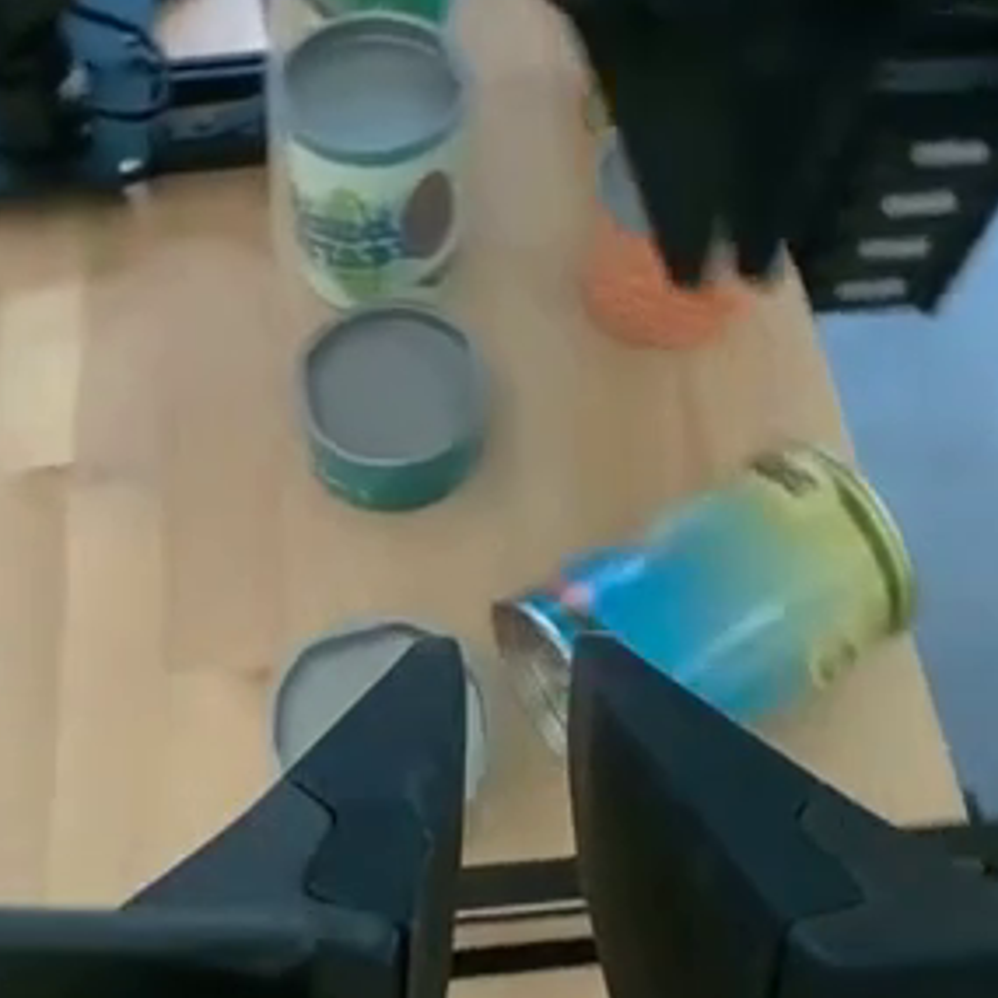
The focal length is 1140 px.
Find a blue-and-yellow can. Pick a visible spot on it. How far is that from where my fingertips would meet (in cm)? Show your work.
Where the fingertips would meet: pixel (506, 685), depth ≈ 11.0 cm
Blue-and-yellow can: pixel (754, 593), depth ≈ 30.6 cm
Forward = object depth - fingertip depth = 30.6 - 11.0 = 19.6 cm
Right of the fingertips ≈ 8.5 cm
Down from the fingertips ≈ 1.0 cm
Total distance = sqrt(forward^2 + right^2 + down^2) = sqrt(19.6^2 + 8.5^2 + 1.0^2) = 21.4 cm
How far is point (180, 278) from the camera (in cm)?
63.0
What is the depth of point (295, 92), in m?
0.369
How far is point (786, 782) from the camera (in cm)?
7.5
